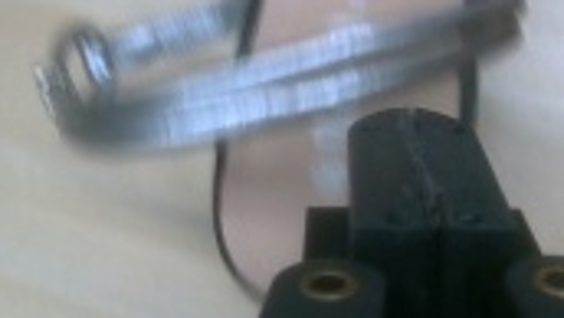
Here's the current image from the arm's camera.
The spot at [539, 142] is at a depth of 187 millimeters.
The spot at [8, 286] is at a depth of 218 millimeters.
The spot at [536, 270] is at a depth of 71 millimeters.
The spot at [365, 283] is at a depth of 71 millimeters.
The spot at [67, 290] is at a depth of 214 millimeters.
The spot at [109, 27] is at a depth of 217 millimeters.
